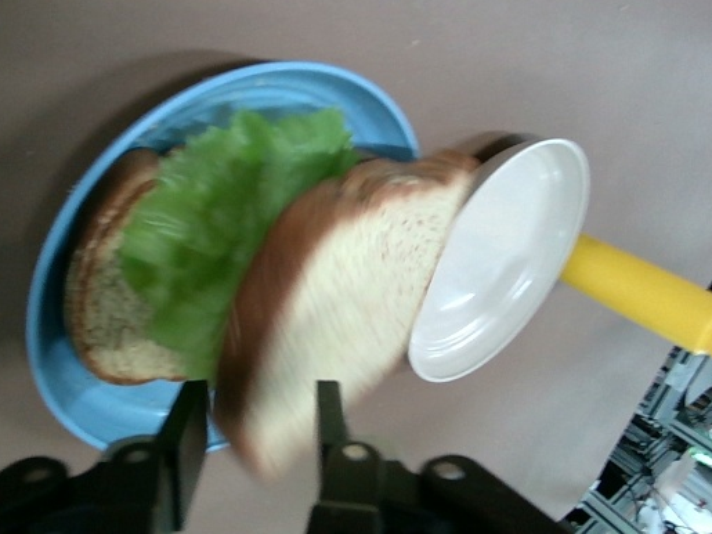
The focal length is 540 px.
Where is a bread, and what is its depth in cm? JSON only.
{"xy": [338, 278], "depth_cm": 18.3}
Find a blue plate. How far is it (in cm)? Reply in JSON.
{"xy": [104, 412], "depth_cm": 24.3}
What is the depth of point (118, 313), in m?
0.193
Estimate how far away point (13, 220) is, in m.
0.193
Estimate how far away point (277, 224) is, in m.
0.182
